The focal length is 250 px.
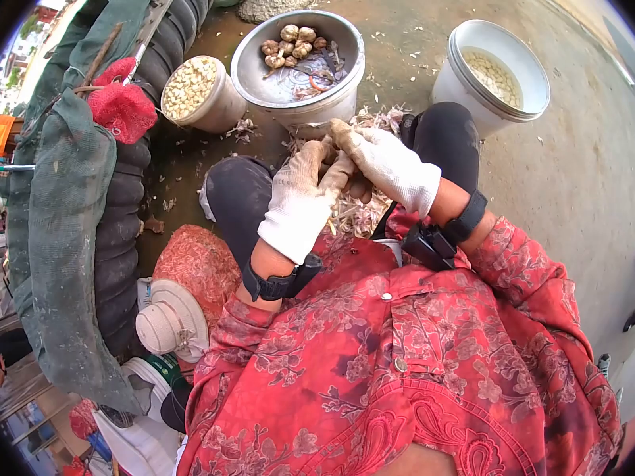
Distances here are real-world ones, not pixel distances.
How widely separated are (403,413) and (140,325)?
2.526ft

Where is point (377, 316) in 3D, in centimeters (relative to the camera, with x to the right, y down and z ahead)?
(5.7, 7.6, 22.1)

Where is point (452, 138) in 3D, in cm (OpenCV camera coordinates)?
(21.1, -15.8, 31.8)

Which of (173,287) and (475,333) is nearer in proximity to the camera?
(475,333)

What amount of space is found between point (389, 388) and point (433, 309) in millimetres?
91

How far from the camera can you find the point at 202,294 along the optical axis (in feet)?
2.30

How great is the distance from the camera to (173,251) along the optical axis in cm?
74.2

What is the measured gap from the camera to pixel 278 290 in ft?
0.91

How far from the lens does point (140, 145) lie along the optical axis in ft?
2.05

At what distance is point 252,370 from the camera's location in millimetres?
202

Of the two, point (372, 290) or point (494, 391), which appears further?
point (372, 290)

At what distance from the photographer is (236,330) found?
275 millimetres

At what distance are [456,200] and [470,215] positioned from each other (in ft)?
0.07

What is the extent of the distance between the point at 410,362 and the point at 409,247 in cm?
14.3

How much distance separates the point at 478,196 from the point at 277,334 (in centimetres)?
26.0

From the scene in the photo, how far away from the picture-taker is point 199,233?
801mm

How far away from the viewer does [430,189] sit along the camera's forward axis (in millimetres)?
216

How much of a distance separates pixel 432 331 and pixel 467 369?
46mm

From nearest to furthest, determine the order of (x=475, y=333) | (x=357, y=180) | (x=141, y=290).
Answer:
(x=475, y=333), (x=357, y=180), (x=141, y=290)

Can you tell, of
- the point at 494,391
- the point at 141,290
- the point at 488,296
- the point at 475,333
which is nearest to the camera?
the point at 494,391

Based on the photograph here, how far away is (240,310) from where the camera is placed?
277 mm

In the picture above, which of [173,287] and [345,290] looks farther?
[173,287]

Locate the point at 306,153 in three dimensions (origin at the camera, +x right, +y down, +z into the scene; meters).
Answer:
(-0.012, -0.088, 0.247)
